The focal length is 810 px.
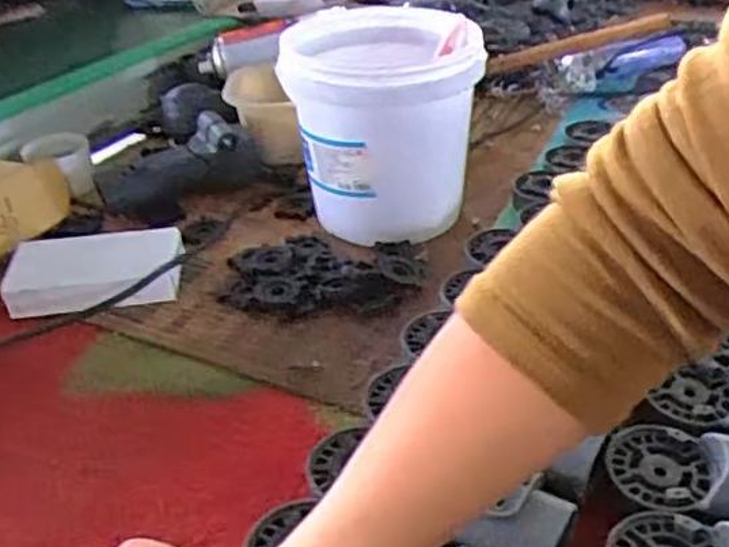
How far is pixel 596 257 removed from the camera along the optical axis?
0.27 m

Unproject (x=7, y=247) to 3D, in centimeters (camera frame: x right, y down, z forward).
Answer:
(-31.2, -2.3, 72.9)

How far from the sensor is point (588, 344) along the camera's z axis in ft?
0.89

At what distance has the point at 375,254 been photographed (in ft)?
2.36

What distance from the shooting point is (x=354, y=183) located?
71.6 cm

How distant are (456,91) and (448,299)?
0.573 ft

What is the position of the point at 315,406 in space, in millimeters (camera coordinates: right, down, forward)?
(-35, 95, 583)

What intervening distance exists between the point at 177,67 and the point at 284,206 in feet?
1.03

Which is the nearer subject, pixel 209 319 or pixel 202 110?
pixel 209 319

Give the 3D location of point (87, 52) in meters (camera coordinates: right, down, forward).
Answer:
(-0.386, -0.310, 1.151)

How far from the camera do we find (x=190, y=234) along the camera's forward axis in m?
0.76

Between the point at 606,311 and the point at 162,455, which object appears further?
the point at 162,455

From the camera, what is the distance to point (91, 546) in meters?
0.50

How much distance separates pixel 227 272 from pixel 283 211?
104 millimetres

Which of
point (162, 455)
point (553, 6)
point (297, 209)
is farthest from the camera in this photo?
point (553, 6)

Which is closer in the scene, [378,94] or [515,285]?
[515,285]

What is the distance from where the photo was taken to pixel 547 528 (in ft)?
1.41

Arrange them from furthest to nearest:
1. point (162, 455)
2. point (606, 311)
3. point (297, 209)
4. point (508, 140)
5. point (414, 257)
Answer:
point (508, 140)
point (297, 209)
point (414, 257)
point (162, 455)
point (606, 311)

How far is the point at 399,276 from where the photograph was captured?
2.267 ft

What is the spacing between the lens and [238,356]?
63.1 centimetres

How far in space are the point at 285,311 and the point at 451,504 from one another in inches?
14.89

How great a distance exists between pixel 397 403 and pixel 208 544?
0.814 ft
